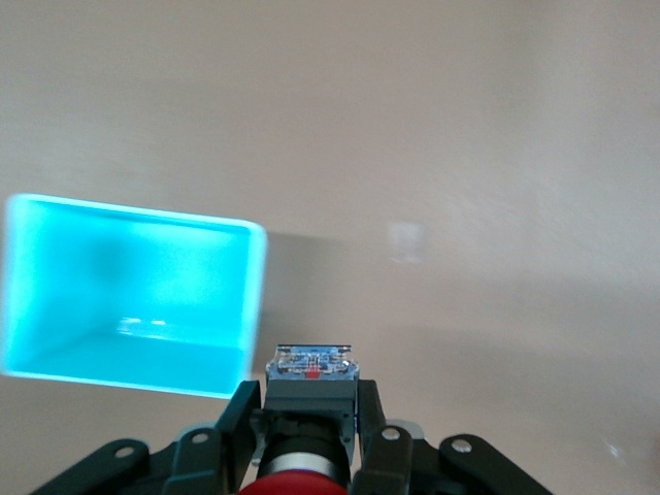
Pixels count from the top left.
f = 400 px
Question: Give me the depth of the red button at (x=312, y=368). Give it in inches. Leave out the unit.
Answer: 6.3

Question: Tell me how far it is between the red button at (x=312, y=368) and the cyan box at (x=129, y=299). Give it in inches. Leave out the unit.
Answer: 8.2

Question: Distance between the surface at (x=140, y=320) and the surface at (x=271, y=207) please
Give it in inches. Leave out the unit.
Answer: 5.3

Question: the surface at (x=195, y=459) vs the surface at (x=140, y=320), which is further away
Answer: surface at (x=140, y=320)

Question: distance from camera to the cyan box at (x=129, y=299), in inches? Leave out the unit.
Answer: 12.0

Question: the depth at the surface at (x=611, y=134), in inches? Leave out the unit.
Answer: 12.2

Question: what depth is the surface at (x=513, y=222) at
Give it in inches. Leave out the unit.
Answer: 12.3

